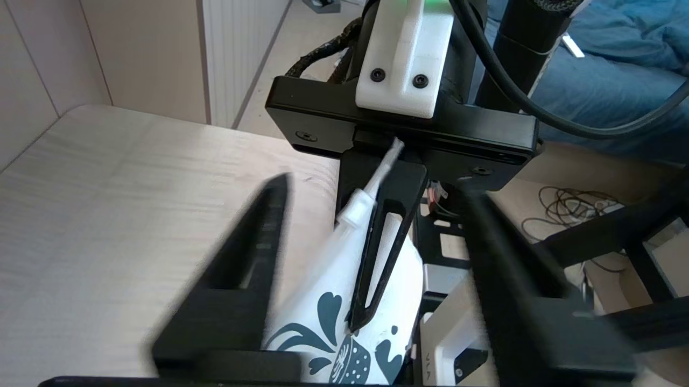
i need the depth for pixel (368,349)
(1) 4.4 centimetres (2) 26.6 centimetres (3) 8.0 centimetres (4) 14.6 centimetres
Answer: 4
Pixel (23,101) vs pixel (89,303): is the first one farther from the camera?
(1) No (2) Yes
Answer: 2
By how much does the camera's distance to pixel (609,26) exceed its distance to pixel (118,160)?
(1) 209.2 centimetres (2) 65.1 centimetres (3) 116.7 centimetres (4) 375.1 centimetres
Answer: 3
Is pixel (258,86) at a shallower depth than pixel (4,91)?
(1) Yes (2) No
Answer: 2
